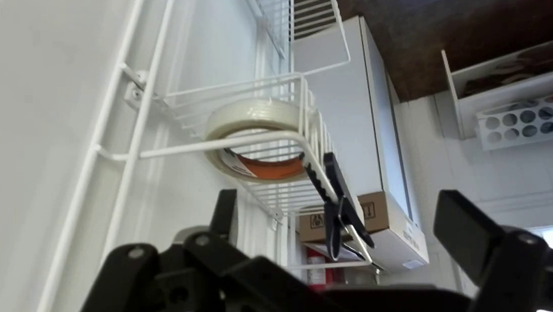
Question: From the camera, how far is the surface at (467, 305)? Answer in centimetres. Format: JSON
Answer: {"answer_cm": 8.7}

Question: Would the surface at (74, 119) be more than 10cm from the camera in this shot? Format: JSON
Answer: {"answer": true}

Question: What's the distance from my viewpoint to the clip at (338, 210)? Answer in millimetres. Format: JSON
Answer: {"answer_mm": 259}

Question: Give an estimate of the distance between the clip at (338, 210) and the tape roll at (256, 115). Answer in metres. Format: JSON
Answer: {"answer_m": 0.087}

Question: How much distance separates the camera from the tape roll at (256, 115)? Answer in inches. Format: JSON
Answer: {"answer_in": 9.7}

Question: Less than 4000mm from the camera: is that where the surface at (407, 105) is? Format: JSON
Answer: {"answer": true}

